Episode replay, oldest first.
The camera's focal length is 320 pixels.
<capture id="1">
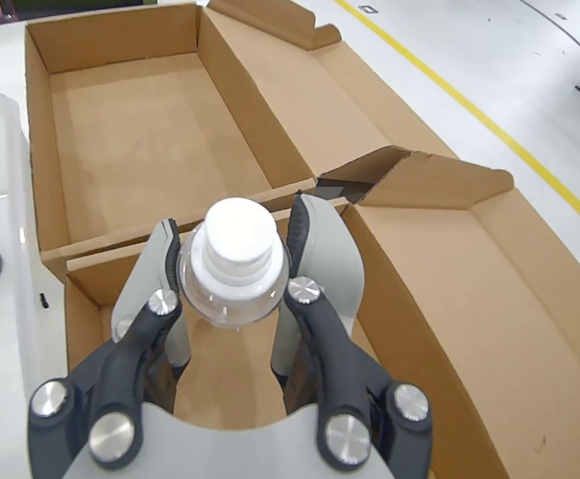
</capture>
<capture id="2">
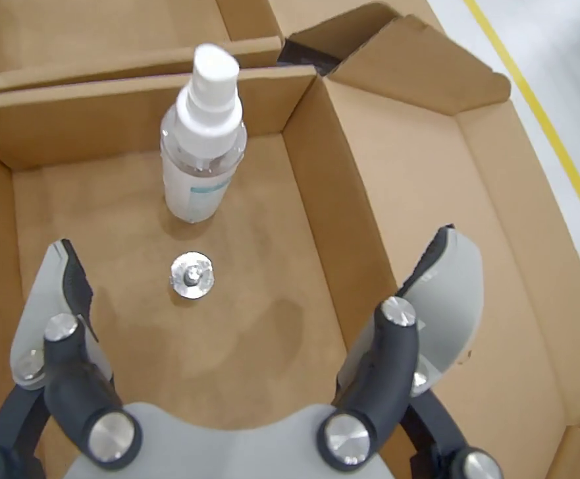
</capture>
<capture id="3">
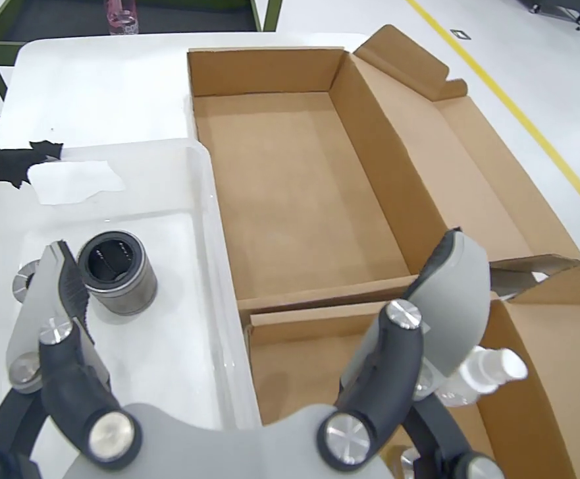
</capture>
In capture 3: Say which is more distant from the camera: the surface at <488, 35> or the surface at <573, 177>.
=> The surface at <488, 35>.
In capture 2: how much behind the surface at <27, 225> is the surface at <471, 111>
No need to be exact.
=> 15 centimetres.
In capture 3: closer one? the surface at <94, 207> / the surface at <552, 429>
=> The surface at <552, 429>.
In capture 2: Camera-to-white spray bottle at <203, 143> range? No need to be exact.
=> 12 centimetres.
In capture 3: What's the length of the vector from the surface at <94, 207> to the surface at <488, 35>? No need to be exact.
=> 281 centimetres.
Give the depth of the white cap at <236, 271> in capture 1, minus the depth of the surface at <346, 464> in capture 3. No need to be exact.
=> 3 centimetres.
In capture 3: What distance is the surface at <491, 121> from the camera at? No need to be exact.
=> 164 centimetres.
